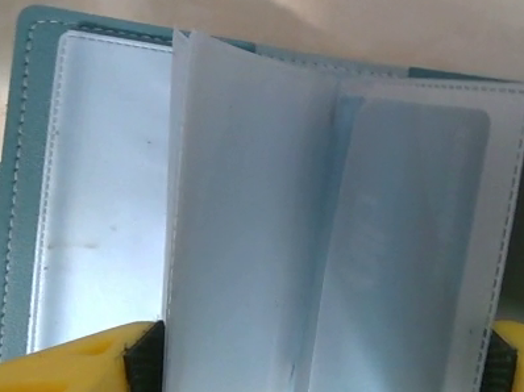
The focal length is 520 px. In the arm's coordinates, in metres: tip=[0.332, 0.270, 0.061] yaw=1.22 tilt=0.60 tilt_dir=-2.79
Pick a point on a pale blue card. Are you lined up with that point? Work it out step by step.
Pale blue card: at (405, 265)
Where the gripper would land if lowered vertically: (348, 323)
Offset right in the image ≈ 0.013 m
Offset up in the image ≈ 0.014 m
Image right, in the arm's axes = (cos(yaw), sin(yaw)) = (cos(1.22), sin(1.22)) = (0.344, 0.939)
Image up, in the arm's axes = (-sin(yaw), cos(yaw)) = (-0.939, 0.344)
Move = offset right × image right + offset up × image up = 0.013 × (0.344, 0.939) + 0.014 × (-0.939, 0.344) = (-0.009, 0.017) m
Goal = tip + move = (0.332, 0.270) + (-0.009, 0.017) = (0.323, 0.287) m
Length of the move = √((-0.009)² + 0.017²) = 0.019 m
Lined up (within 0.02 m)? 0.019 < 0.02, so yes
